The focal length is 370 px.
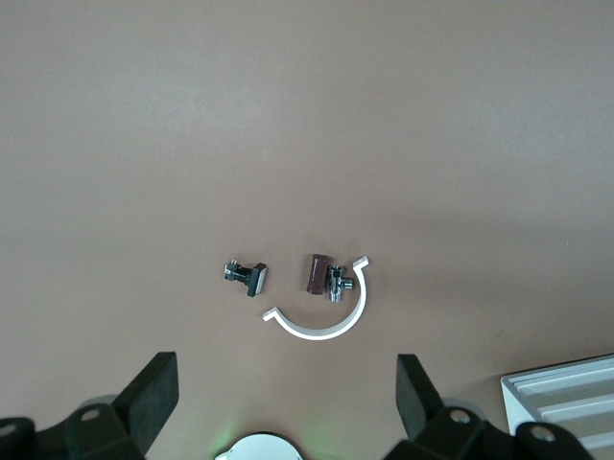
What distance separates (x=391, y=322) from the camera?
633 millimetres

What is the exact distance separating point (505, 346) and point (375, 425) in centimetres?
27.0

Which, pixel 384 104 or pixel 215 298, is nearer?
pixel 384 104

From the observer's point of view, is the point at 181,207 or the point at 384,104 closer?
the point at 384,104

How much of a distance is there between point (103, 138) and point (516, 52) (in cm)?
64.3

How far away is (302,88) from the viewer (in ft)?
1.84

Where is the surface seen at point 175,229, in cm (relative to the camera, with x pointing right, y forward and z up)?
(-22.2, 61.2, 0.8)

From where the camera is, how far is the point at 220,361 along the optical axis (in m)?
0.66

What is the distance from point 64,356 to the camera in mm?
666

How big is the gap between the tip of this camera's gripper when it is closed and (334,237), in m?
0.45

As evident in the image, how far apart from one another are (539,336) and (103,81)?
82.4 centimetres

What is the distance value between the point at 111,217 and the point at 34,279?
18.6cm

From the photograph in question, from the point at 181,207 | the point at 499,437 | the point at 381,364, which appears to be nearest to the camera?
the point at 499,437

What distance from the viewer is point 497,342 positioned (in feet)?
2.09

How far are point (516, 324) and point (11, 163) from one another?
2.877 feet

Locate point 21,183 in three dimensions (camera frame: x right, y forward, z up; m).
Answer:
(-0.473, 0.604, 0.083)

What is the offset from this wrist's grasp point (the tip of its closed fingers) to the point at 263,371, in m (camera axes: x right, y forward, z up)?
(-0.073, 0.496, -0.182)

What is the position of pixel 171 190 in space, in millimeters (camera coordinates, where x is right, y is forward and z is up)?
(-224, 599, 71)

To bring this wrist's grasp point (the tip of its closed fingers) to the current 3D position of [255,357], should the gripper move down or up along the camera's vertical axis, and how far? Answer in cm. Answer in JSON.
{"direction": "down", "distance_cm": 15.6}

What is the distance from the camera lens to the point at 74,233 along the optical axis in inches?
24.36

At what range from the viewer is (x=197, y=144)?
1.911 feet

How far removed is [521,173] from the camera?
1.890ft

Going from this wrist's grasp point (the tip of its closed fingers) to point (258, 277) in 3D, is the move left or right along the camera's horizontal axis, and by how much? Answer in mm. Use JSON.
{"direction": "left", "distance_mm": 72}

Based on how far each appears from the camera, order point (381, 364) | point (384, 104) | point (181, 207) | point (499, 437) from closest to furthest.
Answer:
point (499, 437), point (384, 104), point (181, 207), point (381, 364)

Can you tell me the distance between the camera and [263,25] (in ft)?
1.78

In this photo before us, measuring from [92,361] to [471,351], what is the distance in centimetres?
67.4
